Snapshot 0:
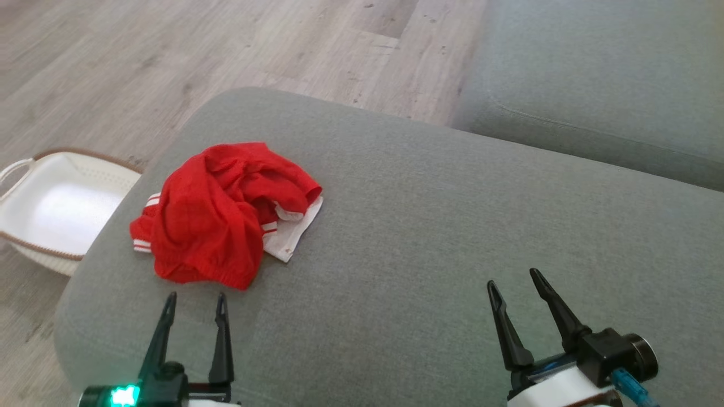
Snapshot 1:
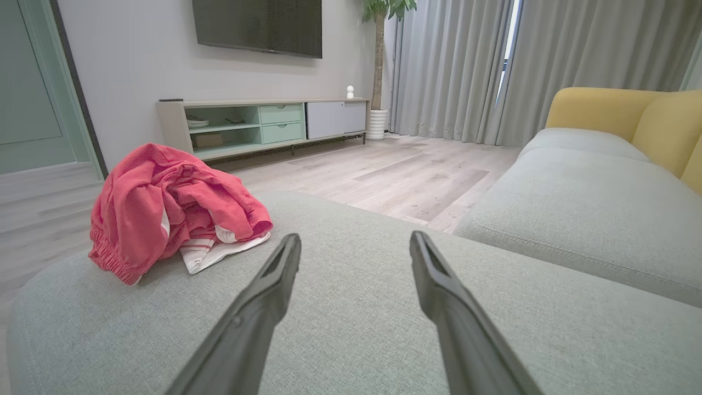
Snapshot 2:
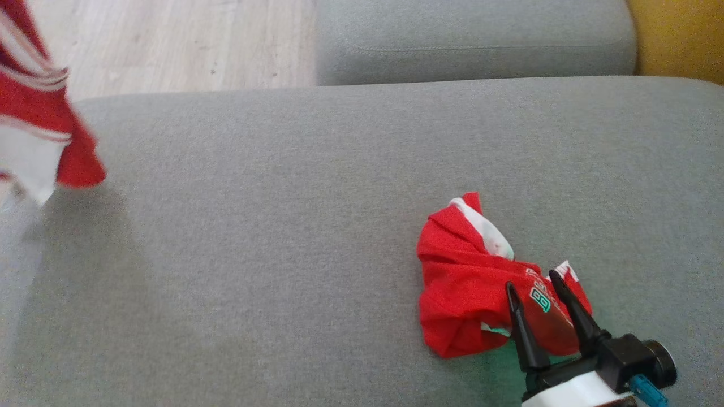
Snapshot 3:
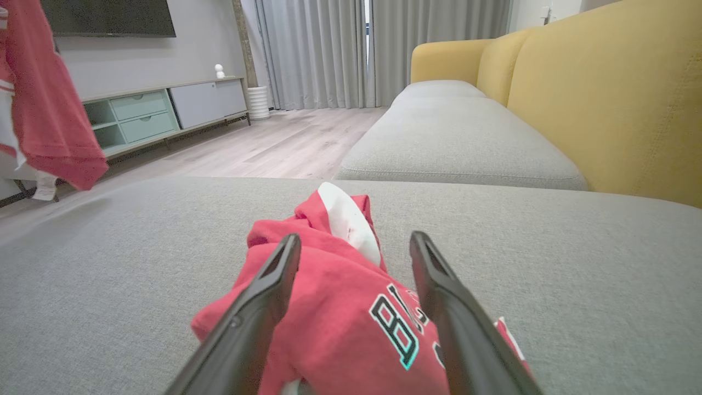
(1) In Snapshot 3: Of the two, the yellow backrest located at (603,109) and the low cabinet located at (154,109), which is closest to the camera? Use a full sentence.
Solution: In the comparison between the yellow backrest located at (603,109) and the low cabinet located at (154,109), the closer to the camera is the yellow backrest.
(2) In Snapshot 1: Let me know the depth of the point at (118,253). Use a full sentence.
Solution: The camera is separated from the point at (118,253) by 11.6 inches.
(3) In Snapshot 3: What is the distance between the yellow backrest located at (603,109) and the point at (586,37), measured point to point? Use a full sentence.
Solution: Between the yellow backrest located at (603,109) and the point at (586,37), the distance is 10.2 inches.
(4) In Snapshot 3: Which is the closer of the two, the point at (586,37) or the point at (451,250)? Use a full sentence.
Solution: Of the point at (586,37) and the point at (451,250), the shallower in depth is the point at (451,250).
